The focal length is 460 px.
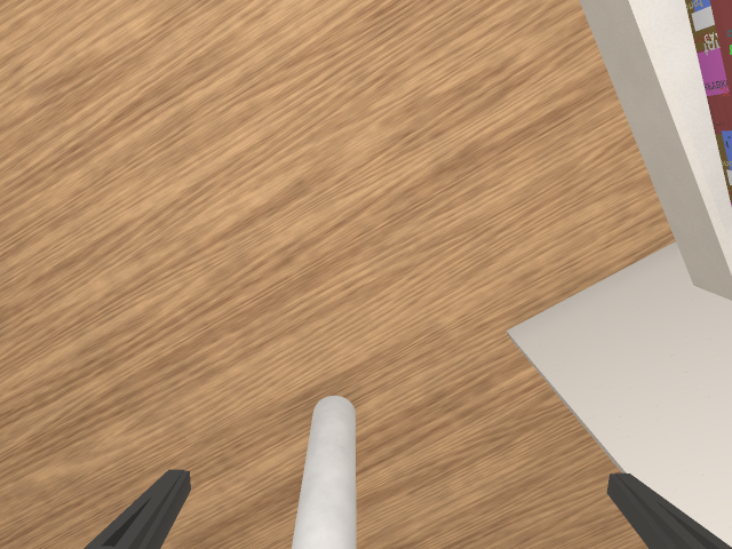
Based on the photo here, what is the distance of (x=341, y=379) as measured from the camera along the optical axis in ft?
3.118

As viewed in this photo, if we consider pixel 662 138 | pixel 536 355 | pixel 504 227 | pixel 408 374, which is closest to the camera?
pixel 662 138

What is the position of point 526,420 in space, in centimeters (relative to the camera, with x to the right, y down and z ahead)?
(34.5, 31.3, 98.6)

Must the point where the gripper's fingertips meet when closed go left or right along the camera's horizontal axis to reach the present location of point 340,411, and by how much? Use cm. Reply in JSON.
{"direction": "left", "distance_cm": 5.8}

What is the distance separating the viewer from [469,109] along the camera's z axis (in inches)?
32.26

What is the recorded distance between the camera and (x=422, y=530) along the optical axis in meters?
1.054

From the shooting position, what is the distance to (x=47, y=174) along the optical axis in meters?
0.831

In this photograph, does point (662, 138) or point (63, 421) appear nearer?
point (662, 138)

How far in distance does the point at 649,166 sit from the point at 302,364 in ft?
2.712

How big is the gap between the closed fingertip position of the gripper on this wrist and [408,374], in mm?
870

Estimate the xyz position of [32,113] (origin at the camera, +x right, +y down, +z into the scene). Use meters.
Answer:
(-0.584, -0.281, 0.804)

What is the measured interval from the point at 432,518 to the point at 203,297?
2.328 feet

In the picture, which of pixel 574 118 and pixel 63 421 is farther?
pixel 63 421

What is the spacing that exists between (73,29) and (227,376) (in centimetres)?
67.7

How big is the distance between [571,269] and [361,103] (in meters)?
0.511

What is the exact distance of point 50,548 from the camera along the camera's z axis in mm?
1043

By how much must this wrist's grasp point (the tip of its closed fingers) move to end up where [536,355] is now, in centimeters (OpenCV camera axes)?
(29.1, 9.6, 70.3)

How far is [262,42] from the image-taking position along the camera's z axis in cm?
78.4

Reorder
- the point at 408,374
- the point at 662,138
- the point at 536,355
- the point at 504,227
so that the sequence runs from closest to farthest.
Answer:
the point at 662,138 → the point at 536,355 → the point at 504,227 → the point at 408,374

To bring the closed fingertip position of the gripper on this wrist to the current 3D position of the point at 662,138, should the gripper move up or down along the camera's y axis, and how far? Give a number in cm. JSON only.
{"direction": "up", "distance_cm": 9.4}

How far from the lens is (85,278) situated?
0.883 metres

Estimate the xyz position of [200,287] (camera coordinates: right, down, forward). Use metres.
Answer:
(-0.321, 0.026, 0.893)

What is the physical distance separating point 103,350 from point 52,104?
46.5cm

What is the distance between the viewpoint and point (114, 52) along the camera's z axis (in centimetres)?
78.2

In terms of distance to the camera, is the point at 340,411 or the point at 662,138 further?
the point at 340,411

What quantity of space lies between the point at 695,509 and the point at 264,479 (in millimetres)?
812

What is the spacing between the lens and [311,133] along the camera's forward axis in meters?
0.824
